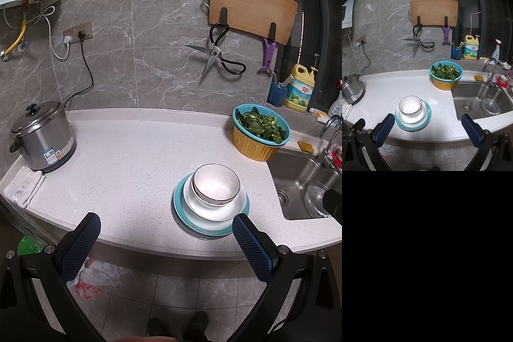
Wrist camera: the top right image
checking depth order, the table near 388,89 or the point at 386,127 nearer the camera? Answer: point at 386,127
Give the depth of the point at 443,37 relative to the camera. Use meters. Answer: 0.563
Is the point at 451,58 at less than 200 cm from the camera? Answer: Yes.
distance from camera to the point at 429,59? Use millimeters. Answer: 688
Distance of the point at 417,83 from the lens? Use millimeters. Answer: 689
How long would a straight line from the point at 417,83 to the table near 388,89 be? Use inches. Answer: 10.4
